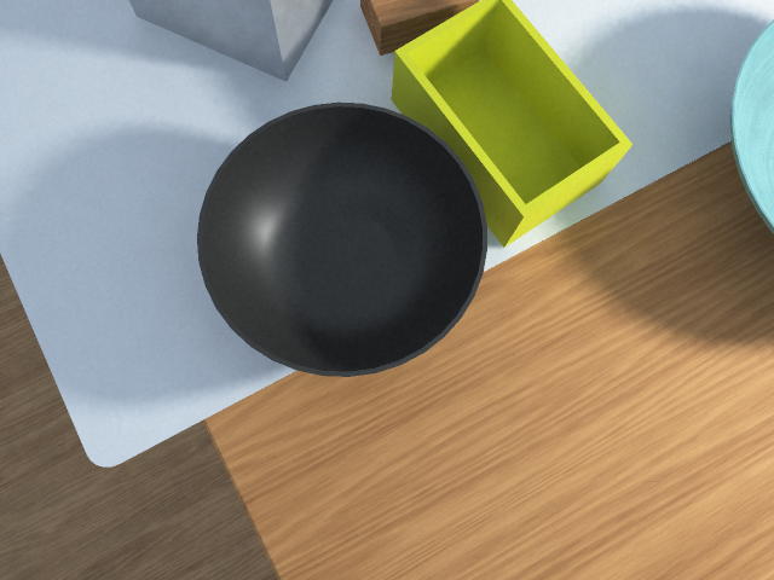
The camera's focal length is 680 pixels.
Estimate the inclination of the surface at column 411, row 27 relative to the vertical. about 0°
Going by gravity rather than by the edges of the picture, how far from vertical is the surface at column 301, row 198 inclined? about 52°
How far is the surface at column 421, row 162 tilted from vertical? about 26°
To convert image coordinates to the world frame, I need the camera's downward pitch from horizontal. about 75°
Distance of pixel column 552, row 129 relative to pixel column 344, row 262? about 18.3 cm
